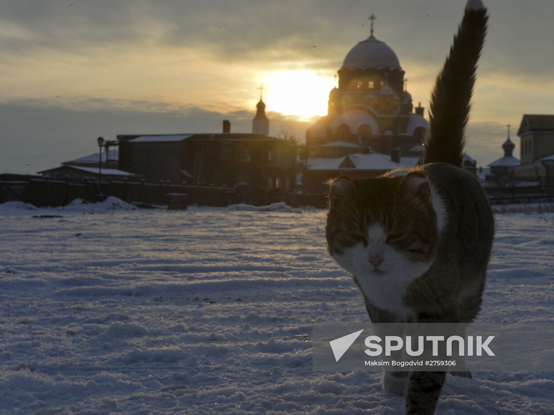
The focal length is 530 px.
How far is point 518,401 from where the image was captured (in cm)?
266

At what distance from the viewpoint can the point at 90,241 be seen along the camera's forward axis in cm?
950

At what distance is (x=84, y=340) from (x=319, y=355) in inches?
63.1

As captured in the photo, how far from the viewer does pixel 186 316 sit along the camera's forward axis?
4379 mm

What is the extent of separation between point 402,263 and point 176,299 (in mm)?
3088

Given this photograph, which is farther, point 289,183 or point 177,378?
point 289,183

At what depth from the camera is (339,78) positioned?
242 feet

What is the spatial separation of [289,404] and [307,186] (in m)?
61.8

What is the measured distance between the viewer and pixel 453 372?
3.14 m

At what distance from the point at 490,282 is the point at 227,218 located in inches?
453

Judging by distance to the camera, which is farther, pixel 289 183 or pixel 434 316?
pixel 289 183

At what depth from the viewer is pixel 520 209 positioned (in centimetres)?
2286

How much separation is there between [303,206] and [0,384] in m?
33.5

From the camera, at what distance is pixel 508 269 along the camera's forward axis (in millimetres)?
6521

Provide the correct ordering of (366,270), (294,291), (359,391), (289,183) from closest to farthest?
(366,270) → (359,391) → (294,291) → (289,183)

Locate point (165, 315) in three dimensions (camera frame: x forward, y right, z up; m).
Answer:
(4.39, -0.91, -0.88)

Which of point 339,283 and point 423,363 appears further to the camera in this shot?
point 339,283

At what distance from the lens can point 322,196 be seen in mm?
38742

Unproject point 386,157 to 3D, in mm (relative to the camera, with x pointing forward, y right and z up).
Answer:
(64129, 13220, 6069)

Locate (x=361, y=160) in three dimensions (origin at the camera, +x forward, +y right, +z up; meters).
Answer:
(60.66, 9.59, 5.33)

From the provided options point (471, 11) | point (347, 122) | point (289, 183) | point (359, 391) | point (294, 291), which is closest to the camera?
point (359, 391)

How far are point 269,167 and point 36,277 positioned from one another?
157 feet

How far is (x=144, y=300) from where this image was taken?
4.91m
